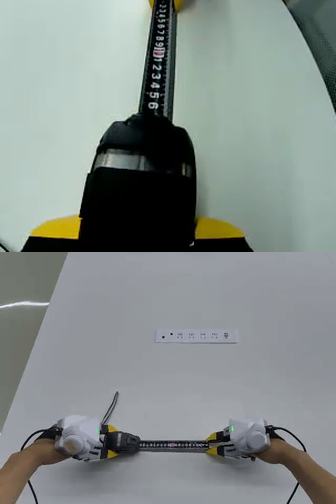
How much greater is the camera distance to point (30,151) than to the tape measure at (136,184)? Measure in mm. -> 85
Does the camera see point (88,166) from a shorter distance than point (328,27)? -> Yep
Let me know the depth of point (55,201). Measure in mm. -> 151
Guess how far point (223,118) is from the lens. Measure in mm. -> 203
